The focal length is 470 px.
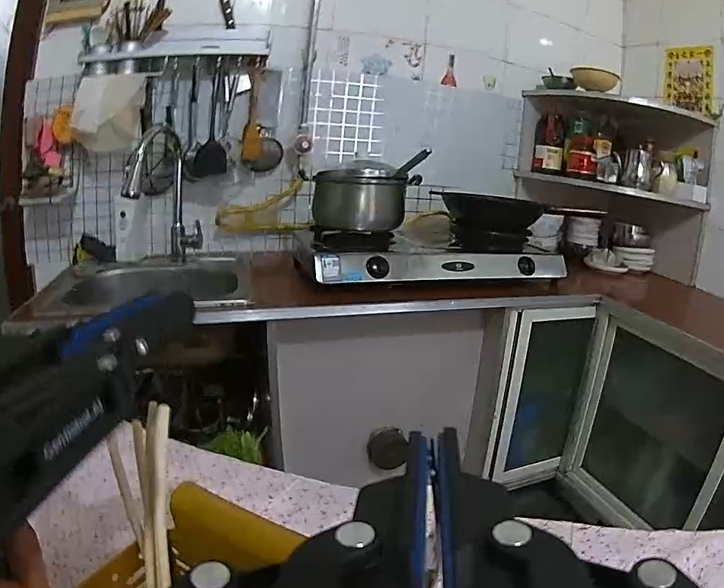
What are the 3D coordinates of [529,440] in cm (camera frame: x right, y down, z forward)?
(51.1, 45.3, 133.4)

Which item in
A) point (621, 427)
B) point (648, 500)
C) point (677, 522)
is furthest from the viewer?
point (621, 427)

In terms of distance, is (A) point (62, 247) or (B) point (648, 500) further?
(A) point (62, 247)

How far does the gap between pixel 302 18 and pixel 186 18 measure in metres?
0.378

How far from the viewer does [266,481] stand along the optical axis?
449mm

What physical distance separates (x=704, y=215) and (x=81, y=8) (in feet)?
7.375

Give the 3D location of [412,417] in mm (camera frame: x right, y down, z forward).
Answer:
(132, 333, 1232)

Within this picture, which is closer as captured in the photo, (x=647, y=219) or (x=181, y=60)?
(x=181, y=60)

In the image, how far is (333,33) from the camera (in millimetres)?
1365

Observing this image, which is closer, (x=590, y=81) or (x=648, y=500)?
(x=648, y=500)

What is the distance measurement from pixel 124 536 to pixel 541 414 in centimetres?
124.5

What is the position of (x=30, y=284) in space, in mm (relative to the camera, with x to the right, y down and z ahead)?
(-1135, -49, 1304)

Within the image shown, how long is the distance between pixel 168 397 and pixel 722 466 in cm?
146.0

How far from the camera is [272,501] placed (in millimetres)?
421

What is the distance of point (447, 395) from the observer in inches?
48.98

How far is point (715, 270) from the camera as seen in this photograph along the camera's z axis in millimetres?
1335

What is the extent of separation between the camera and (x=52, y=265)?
1315 mm

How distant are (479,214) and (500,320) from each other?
0.316m

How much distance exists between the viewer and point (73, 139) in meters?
1.185

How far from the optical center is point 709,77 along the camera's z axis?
125.6 centimetres

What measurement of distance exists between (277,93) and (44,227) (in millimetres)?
874

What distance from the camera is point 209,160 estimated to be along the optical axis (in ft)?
4.096

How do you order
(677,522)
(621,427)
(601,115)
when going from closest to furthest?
1. (677,522)
2. (621,427)
3. (601,115)
